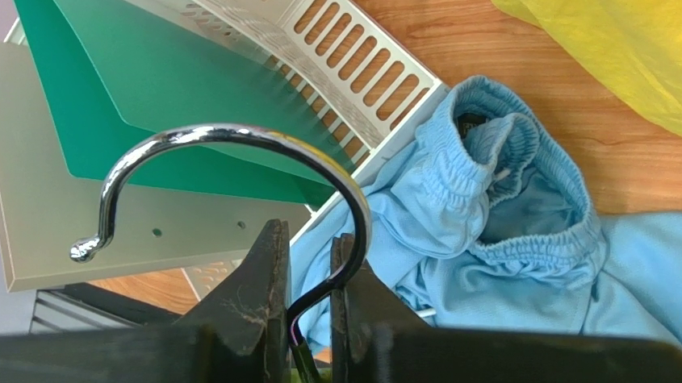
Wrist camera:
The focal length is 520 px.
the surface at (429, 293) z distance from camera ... 459 millimetres.
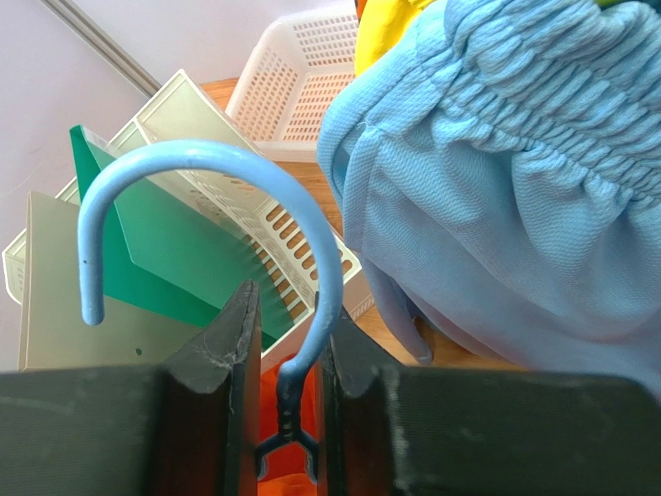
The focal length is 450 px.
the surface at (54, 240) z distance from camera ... 470 millimetres.
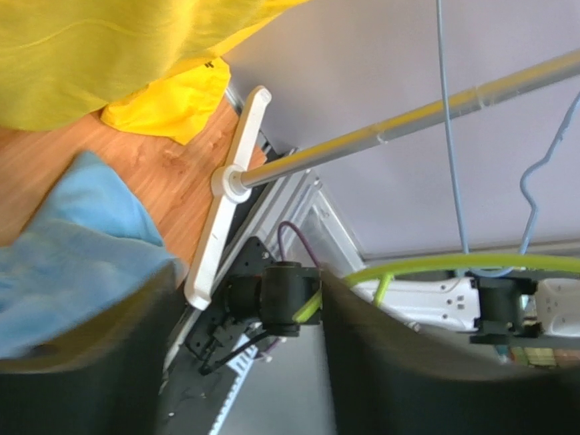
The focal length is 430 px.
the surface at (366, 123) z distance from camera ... 713 millimetres.
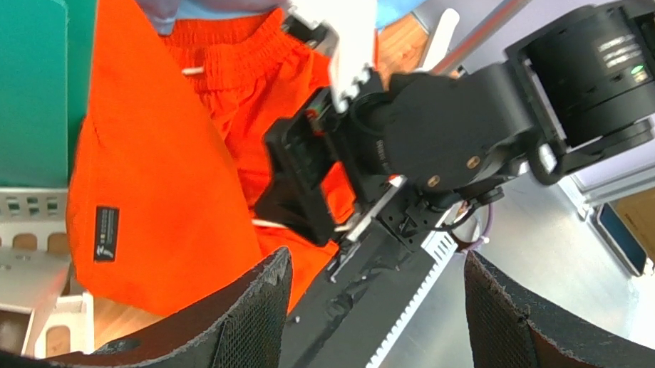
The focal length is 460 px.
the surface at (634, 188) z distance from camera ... 746 millimetres.
